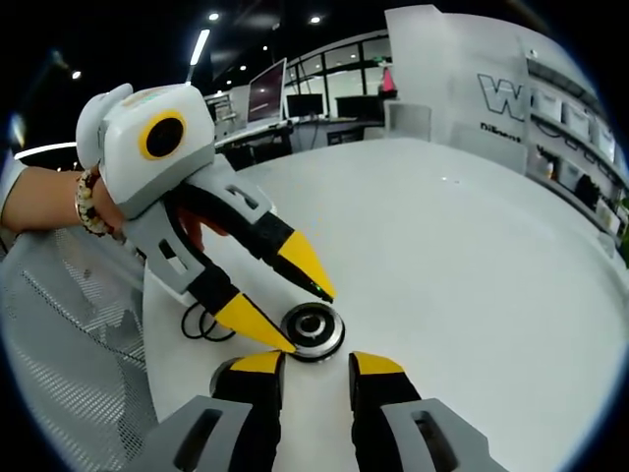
[request] How far from the surface at (x=171, y=361) is the surface at (x=247, y=301)?
[reply] 10.7 centimetres
[request] Say the depth of the surface at (x=453, y=207).
[reply] 27.8 centimetres
[request] Distance of the surface at (x=256, y=160) from camera < 130 centimetres? Write 1 for yes and 0 for no.
[reply] 0
[request] Is the separation between the surface at (x=171, y=361) and the camera under 6.5 centimetres? Write 1 for yes and 0 for no.
[reply] 0
[request] i need the depth for the surface at (x=395, y=183)
[reply] 36.2 centimetres
